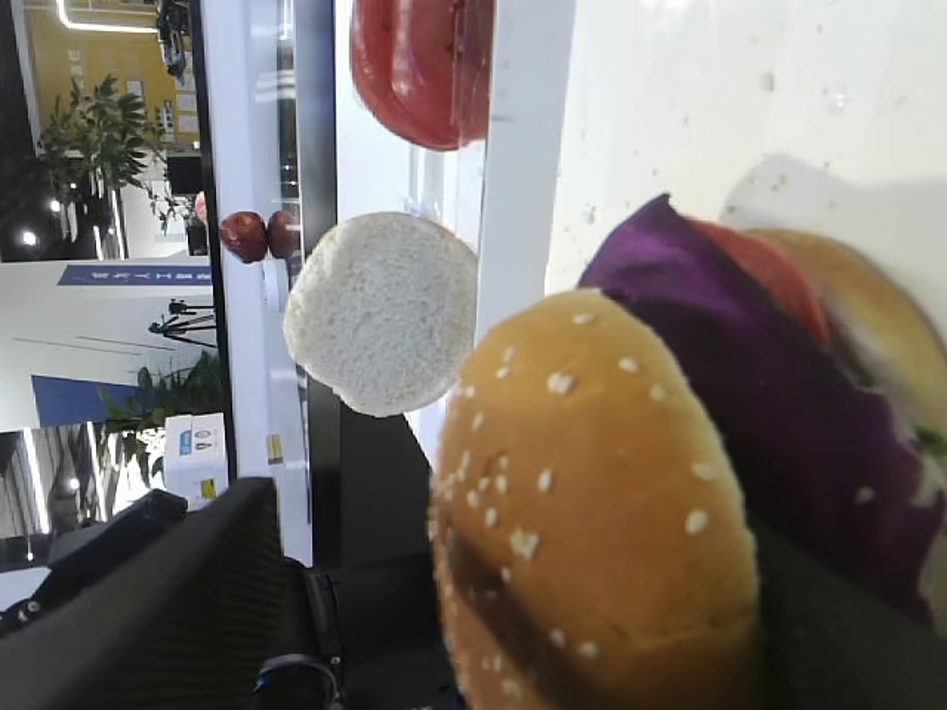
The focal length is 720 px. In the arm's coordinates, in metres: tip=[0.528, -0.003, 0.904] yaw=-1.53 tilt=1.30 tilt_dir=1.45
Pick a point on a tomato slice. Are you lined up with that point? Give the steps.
Tomato slice: pixel (758, 258)
Going straight down, the gripper lands at: (866, 482)
Error right in the image ≈ -0.005 m
Error up in the image ≈ 0.043 m
Image right, in the arm's axes = (cos(yaw), sin(yaw)) = (cos(-1.53), sin(-1.53)) = (0.041, -0.999)
Image up, in the arm's axes = (-sin(yaw), cos(yaw)) = (0.999, 0.041)
Move = error right × image right + error up × image up = -0.005 × (0.041, -0.999) + 0.043 × (0.999, 0.041) = (0.043, 0.007) m
Goal = tip + move = (0.528, -0.003) + (0.043, 0.007) = (0.571, 0.004) m
Distance to move = √(0.043² + 0.007²) = 0.044 m
Lined up (within 0.02 m)? 0.044 ≥ 0.02, so no
